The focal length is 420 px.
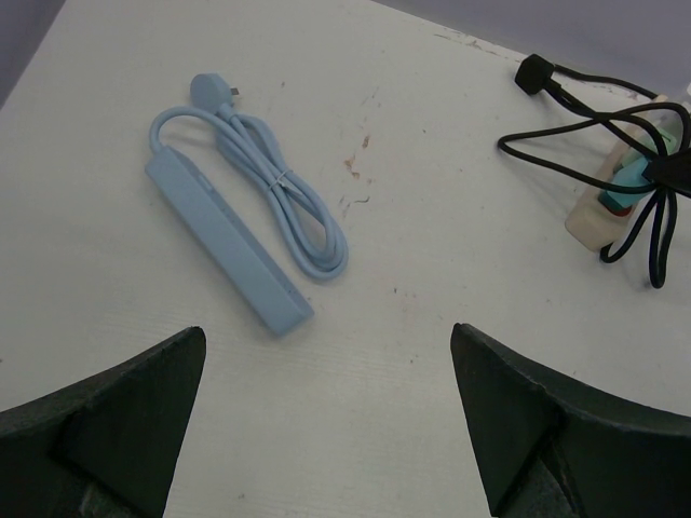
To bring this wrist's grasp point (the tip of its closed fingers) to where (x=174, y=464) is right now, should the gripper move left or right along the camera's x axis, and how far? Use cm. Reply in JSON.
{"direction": "left", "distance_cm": 4.4}

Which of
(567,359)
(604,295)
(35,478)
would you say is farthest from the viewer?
(604,295)

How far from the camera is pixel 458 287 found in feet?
1.281

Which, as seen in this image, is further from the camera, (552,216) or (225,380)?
(552,216)

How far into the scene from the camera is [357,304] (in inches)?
14.22

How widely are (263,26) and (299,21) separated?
4.1 centimetres

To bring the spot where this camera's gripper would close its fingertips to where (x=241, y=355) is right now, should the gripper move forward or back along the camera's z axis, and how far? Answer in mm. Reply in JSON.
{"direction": "forward", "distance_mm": 177}

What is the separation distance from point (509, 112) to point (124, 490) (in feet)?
1.654

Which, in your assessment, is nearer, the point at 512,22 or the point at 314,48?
the point at 314,48

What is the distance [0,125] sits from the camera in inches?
13.41

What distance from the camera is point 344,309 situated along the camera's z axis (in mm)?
357

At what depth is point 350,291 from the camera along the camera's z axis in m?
0.364

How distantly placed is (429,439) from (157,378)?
0.914 ft

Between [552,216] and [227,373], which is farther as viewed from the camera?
[552,216]

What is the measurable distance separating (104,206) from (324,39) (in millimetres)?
284

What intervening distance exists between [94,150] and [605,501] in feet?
1.336

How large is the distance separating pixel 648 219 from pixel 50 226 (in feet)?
1.954

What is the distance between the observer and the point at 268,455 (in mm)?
307

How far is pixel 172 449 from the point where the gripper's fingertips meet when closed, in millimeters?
60

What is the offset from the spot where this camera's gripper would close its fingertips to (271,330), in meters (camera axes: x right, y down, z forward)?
(-0.057, 0.030, 0.188)

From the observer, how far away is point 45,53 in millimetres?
372

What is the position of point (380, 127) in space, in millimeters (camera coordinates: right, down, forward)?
(29, -138, 430)

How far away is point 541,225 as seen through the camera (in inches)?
17.26

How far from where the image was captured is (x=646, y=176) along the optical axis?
39.1 centimetres

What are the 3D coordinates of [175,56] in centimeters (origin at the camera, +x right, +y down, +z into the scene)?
(-17.1, -19.9, 40.2)

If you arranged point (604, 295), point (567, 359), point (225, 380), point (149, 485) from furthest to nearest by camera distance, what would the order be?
point (604, 295), point (567, 359), point (225, 380), point (149, 485)

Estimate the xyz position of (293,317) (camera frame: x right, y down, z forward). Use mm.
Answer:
(-46, 43, 324)
